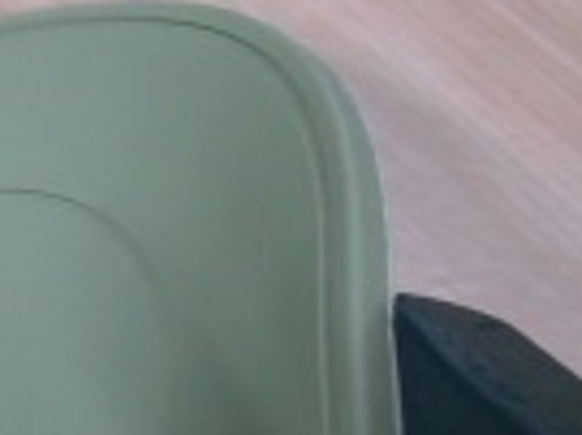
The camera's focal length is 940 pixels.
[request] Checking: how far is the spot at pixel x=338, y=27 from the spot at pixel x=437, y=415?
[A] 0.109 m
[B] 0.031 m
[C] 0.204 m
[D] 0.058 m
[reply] A
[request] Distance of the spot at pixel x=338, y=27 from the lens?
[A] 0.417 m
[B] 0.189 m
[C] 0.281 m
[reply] B
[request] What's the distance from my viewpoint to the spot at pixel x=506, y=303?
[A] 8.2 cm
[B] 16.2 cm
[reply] B
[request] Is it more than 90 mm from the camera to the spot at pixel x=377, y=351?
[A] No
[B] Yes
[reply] B
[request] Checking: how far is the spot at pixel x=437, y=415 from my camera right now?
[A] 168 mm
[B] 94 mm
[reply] B
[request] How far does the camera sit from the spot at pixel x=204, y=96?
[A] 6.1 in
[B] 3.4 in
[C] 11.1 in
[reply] A
